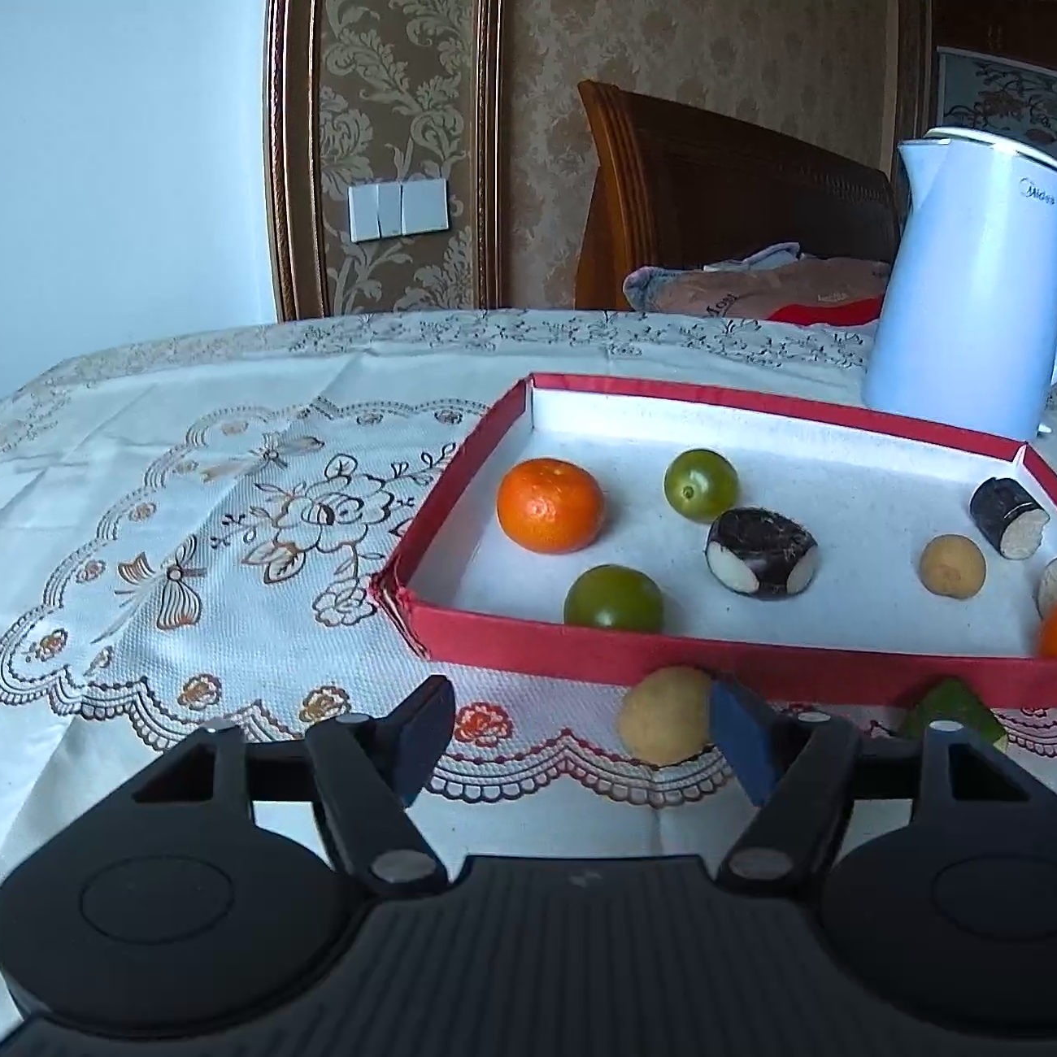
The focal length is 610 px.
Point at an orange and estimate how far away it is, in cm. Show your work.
Pixel: (547, 501)
Edge pixels: (496, 505), (604, 505)
Apparent size = 604 − 496 = 108 px
Real size ≈ 4.3 cm
Distance = focal length × real size / apparent size = 610 × 4.3 / 108 = 24.3 cm
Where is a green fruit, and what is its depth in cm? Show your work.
Pixel: (611, 596)
Edge pixels: (568, 592), (663, 602)
Apparent size = √((663 − 568)² + (602 − 592)²) = 96 px
Real size ≈ 3.0 cm
Distance = focal length × real size / apparent size = 610 × 3.0 / 96 = 19.1 cm
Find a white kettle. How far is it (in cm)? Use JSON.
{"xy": [972, 350], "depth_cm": 33.2}
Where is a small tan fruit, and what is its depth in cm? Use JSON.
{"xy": [664, 710], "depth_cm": 16.1}
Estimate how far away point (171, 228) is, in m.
0.63
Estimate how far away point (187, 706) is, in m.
0.17
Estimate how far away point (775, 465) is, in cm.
31.8
